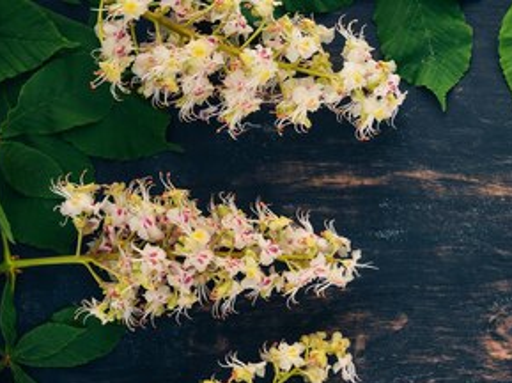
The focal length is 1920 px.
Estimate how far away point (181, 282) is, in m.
1.041
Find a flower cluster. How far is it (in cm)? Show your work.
Location: (195, 250)
Edges: (78, 240), (362, 265)
Size in pixels = √((362 − 78)² + (265 − 240)²) = 285 px
Real size ≈ 15.5 cm
Distance from the camera = focal length × real size ÷ size in pixels = 1920 × 15.5 ÷ 285 = 104.4 cm
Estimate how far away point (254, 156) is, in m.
1.139
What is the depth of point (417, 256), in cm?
114.3
